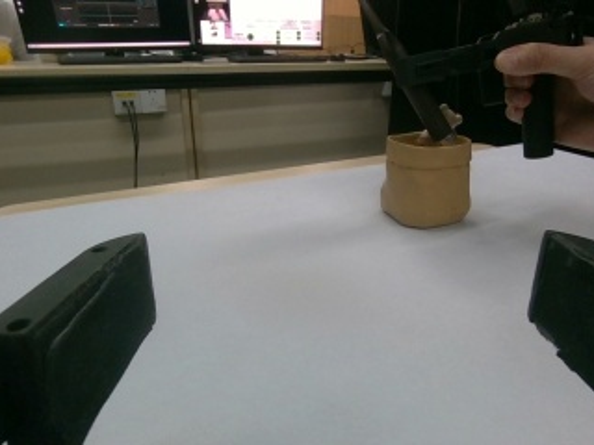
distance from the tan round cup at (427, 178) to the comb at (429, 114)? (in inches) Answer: 2.3 inches
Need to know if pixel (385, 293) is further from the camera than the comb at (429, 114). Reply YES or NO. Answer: NO
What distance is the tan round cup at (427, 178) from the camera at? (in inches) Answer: 14.1 inches
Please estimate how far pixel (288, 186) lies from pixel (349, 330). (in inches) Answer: 10.1 inches
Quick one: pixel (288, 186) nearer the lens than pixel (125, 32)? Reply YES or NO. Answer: YES
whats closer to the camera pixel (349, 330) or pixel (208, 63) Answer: pixel (349, 330)
